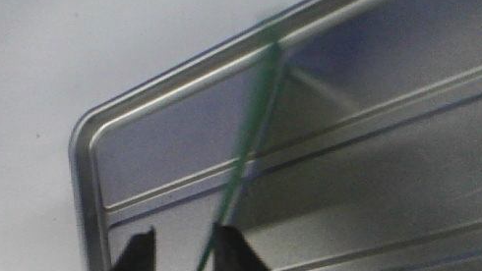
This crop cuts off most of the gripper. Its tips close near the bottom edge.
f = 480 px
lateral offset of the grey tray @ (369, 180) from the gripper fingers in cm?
6.2 cm to the right

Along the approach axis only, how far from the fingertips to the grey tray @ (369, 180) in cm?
approx. 5.1 cm

